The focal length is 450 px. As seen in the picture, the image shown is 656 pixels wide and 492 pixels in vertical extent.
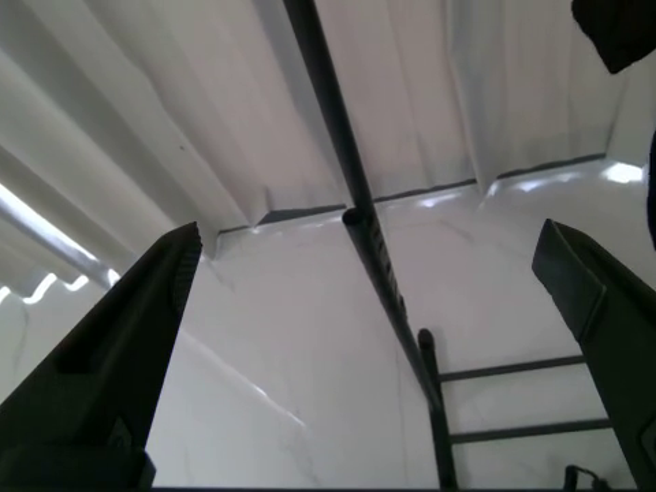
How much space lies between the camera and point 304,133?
1.188 m

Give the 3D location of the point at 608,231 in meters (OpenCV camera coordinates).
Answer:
(0.748, -0.038, 1.167)

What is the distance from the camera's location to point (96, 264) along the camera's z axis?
151.9 cm

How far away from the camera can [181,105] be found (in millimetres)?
1160

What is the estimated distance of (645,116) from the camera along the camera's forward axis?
112.9 cm

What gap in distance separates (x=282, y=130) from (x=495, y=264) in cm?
68.3

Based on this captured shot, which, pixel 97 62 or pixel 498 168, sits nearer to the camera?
pixel 97 62

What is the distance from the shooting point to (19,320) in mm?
1567

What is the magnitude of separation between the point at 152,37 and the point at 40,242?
80.0cm

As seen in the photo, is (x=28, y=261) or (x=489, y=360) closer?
(x=489, y=360)

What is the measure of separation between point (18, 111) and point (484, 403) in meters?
1.299

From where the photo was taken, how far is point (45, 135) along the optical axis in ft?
3.677

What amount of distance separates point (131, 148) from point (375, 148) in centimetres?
67.8

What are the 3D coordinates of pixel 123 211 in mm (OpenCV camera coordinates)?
(-625, -106, 1360)

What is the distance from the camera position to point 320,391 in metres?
1.140

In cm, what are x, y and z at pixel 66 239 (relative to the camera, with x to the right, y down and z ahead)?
(-84.5, -1.9, 143.2)

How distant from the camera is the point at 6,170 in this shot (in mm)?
1189

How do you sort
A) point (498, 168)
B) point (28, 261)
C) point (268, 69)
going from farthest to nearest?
point (28, 261)
point (498, 168)
point (268, 69)

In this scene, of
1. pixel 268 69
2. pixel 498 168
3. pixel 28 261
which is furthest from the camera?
pixel 28 261

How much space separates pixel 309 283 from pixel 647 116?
100.8 centimetres

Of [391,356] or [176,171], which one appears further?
[176,171]

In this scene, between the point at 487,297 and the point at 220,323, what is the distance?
772mm

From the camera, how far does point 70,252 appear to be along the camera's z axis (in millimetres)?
1467
